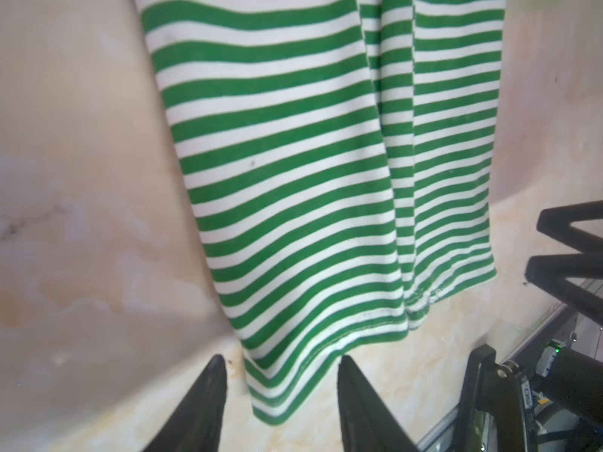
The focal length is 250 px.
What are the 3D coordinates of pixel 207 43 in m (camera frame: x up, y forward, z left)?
(0.053, 0.076, 0.029)

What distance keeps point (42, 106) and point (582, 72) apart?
37.7 cm

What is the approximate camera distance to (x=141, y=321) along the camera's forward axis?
0.088 meters

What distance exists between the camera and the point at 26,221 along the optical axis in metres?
0.066

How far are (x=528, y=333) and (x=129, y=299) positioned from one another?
1.335 ft

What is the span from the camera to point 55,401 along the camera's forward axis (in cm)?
7.8

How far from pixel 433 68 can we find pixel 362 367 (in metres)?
0.162

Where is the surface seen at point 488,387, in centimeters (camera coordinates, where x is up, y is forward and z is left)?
(-13.5, 24.2, -16.7)

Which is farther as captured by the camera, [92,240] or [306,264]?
[306,264]

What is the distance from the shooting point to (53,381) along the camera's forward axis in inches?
3.01

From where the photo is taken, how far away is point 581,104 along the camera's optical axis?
25.8 centimetres

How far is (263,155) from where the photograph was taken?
0.092m

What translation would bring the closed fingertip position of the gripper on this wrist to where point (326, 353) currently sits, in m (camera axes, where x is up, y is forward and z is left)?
(-0.005, 0.026, -0.020)

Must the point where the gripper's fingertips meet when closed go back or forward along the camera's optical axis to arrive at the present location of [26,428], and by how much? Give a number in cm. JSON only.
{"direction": "back", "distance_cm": 1.9}

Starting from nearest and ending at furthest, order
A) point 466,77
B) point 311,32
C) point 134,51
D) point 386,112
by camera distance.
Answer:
point 134,51 < point 311,32 < point 386,112 < point 466,77

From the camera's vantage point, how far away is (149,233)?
8.4 centimetres

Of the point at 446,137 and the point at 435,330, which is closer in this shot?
the point at 446,137

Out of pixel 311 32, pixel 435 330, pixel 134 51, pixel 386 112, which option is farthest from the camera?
pixel 435 330

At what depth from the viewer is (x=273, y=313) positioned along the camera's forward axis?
0.342 feet

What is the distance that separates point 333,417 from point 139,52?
0.192m

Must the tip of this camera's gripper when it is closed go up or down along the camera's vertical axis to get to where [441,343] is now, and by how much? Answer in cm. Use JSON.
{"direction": "down", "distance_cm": 3.6}

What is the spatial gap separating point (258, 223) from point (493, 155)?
18.6cm

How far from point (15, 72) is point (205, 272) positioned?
7.5cm

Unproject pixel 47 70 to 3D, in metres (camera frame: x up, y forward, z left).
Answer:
(0.039, 0.063, 0.069)

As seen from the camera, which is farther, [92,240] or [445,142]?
[445,142]

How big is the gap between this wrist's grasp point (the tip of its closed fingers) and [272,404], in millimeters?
25

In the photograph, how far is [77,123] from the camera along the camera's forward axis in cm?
6.8
